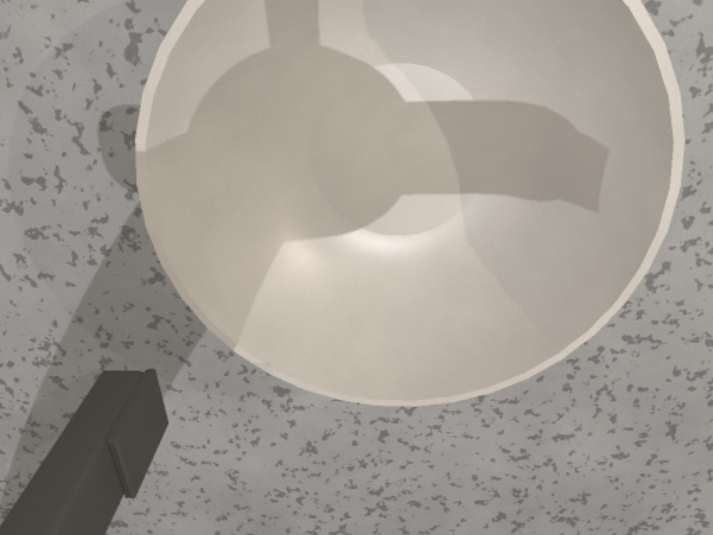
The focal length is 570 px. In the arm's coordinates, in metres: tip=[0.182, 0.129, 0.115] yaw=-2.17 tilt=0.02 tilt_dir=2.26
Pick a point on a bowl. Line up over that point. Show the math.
Bowl: at (408, 183)
Spot straight below the gripper: (409, 166)
Error right in the picture ≈ 0.000 m
Error up in the picture ≈ -0.006 m
Picture right, in the arm's axes = (cos(yaw), sin(yaw)) = (cos(-2.17), sin(-2.17)) = (-0.564, -0.826)
Picture up, in the arm's axes = (-sin(yaw), cos(yaw)) = (0.826, -0.564)
Move = error right × picture right + error up × picture up = 0.000 × (-0.564, -0.826) + (-0.006) × (0.826, -0.564) = (-0.005, 0.003) m
New position = tip + move = (0.182, 0.129) + (-0.005, 0.003) = (0.177, 0.132) m
Length of the move = √((-0.005)² + 0.003²) = 0.006 m
Lined up already (within 0.02 m)? 0.006 < 0.02, so yes
